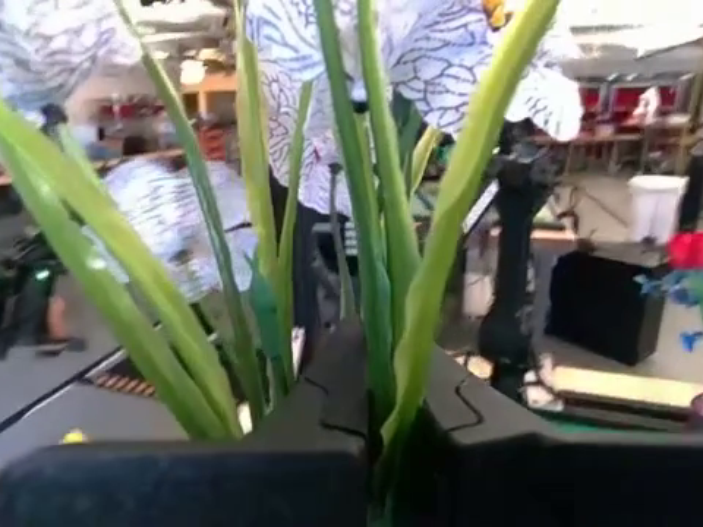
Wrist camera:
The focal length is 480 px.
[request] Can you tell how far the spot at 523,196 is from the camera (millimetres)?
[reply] Looks like 702 millimetres.
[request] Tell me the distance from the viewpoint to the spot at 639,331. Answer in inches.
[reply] Maybe 106 inches.
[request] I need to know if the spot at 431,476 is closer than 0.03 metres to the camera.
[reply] No
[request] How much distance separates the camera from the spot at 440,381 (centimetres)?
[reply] Around 7 centimetres.
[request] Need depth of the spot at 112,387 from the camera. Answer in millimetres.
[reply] Depth: 2459 millimetres.
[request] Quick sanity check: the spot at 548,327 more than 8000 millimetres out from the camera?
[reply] No
